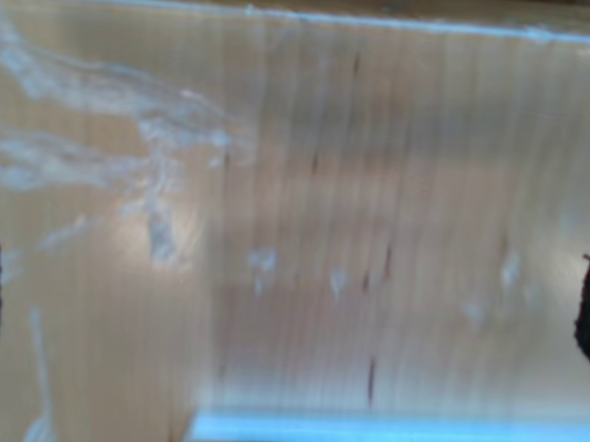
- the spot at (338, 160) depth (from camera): 12cm
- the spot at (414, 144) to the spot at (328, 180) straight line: 2cm
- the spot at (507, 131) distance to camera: 12cm
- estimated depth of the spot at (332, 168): 12cm
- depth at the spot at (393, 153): 12cm
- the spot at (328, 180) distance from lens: 13cm
